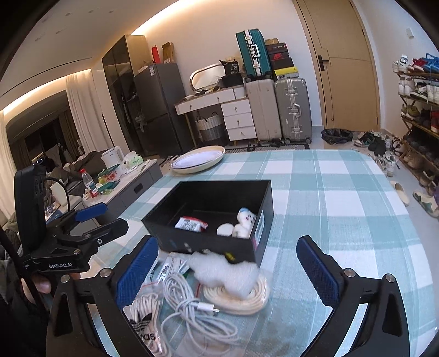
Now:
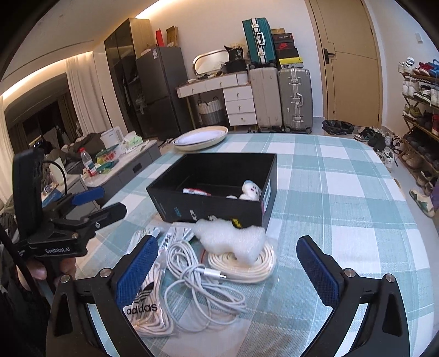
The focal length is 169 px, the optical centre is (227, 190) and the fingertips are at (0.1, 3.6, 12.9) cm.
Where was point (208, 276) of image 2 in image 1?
[202, 310]
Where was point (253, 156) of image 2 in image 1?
[247, 184]
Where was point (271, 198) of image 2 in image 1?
[265, 228]
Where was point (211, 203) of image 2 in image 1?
[204, 237]
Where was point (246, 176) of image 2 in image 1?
[242, 203]
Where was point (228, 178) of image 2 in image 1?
[224, 204]
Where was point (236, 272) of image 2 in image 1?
[230, 305]
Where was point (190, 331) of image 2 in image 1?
out of view
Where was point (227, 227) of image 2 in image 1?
[220, 261]
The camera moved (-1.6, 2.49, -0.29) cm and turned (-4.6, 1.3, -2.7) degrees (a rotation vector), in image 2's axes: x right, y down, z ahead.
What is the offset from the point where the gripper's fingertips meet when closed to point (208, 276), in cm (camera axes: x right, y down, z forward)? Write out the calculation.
In image 1: (202, 310)
Lens distortion: too large to triangulate
Depth by eye ≈ 15.4 cm
Right of the camera ≈ -1.9 cm
Down from the camera ≈ 8.7 cm
Offset = (right, down, depth) − fingertips = (-1.9, 8.7, 15.4) − (0.1, 3.6, 12.9) = (-2.0, 5.1, 2.5) cm
Would the fingertips close on that exact spot? no
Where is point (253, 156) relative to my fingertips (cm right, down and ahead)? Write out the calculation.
In image 1: (247, 184)
Lens distortion: small
Without the rotation = (247, 184) rotated by (4.6, -1.3, 2.7) degrees = (244, 171)
Disparity in y = 171 − 156 = 15 px
Pixels from centre = 171 − 190 = -19 px
Depth = (focal length × move down − pixels from centre × move ahead) ÷ disparity = (169 × 2.49 − (-19) × (-0.29)) ÷ 15 = (420.81 − 5.51) ÷ 15 = 415.3 ÷ 15 = 27.7 cm
Right of the camera = (x − centre x) × depth ÷ focal length = (253 − 227) × 27.7 ÷ 169 = 4.3 cm
Down from the camera = (y − centre y) × depth ÷ focal length = (156 − 190) × 27.7 ÷ 169 = -5.6 cm
Offset = (right, down, depth) − fingertips = (4.3, -5.6, 27.7) − (0.1, 3.6, 12.9) = (4.2, -9.2, 14.8) cm
Would the fingertips close on that exact spot? no
